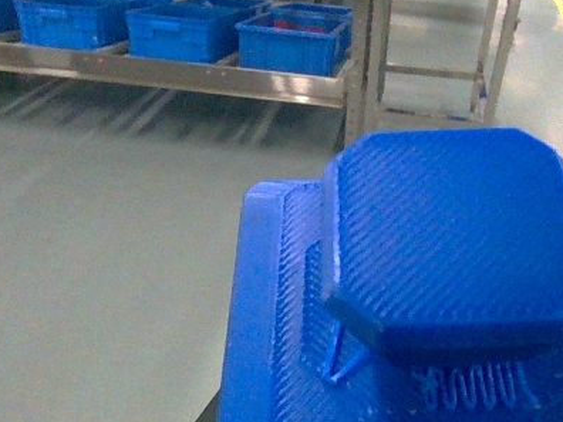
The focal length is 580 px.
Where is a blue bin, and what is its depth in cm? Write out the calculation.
Location: (295, 41)
Edges: (239, 36), (347, 47)
Apparent size = √((347 − 239)² + (47 − 36)²) = 109 px
True size ≈ 40.4 cm
Distance = focal length × true size ÷ apparent size = 580 × 40.4 ÷ 109 = 215.0 cm
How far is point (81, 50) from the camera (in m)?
2.118
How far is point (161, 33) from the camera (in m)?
2.079
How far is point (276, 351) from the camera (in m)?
0.064
